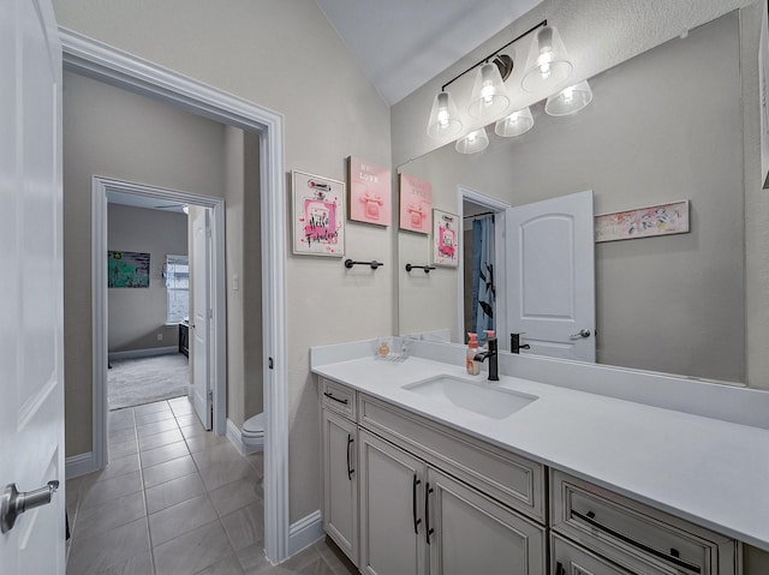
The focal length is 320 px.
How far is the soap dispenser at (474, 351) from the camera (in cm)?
149.1
